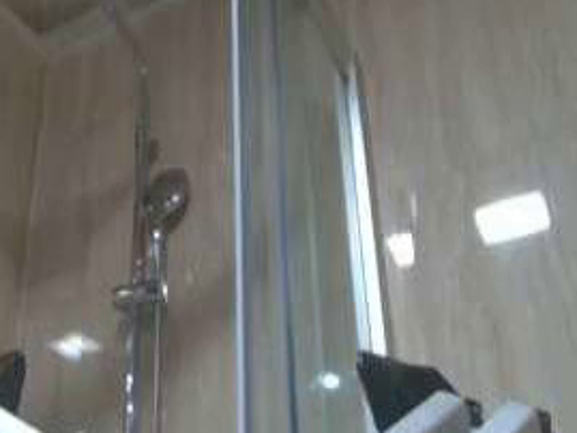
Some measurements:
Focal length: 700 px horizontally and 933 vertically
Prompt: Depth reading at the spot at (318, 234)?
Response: 1.15 meters

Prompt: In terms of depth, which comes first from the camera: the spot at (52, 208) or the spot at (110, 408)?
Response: The spot at (110, 408)

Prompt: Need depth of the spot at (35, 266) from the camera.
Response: 1.59 meters

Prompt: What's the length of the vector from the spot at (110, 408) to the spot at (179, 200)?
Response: 0.35 meters

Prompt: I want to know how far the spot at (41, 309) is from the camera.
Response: 1.54 meters

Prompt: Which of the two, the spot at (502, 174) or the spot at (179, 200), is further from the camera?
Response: The spot at (179, 200)

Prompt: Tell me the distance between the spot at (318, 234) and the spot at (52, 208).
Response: 0.79 meters

